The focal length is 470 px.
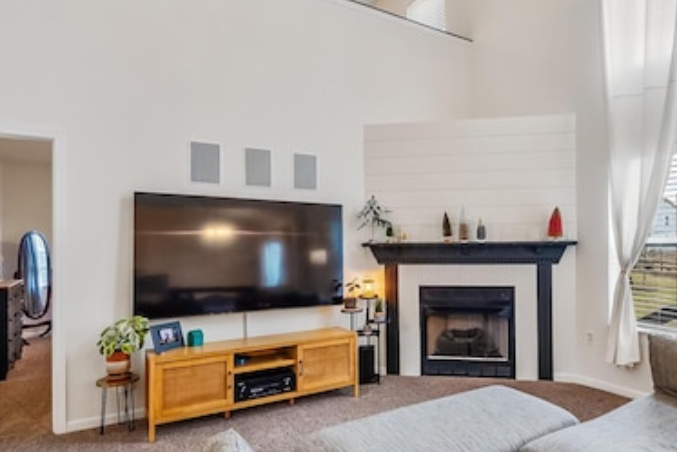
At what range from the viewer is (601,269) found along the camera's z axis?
12.2 ft

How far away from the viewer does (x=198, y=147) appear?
3.97 metres

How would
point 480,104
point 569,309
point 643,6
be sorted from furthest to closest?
point 480,104 > point 569,309 > point 643,6

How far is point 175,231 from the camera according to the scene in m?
3.76

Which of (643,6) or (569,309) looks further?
(569,309)

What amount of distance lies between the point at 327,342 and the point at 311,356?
0.54ft

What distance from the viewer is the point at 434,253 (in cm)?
436

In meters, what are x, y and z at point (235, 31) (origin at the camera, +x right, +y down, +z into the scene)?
(-0.78, -1.57, 4.14)

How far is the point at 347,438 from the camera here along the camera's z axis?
1897 mm

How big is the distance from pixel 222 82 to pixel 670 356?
146 inches

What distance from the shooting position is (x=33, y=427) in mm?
3603

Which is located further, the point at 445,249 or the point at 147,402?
the point at 445,249

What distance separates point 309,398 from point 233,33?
302 cm

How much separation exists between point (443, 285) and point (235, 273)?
72.7 inches

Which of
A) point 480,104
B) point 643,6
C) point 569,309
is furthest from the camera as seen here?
point 480,104

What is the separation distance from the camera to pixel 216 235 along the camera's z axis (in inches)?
152

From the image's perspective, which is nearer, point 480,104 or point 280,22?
point 280,22

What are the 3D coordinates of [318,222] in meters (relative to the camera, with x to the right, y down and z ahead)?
(-0.13, -0.03, 4.21)

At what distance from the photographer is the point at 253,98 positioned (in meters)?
4.17

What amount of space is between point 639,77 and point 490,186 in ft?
5.04

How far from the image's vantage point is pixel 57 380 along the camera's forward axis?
3.52 meters

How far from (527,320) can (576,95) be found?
209 centimetres

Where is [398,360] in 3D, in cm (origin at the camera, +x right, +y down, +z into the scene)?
(60, 128, 444)
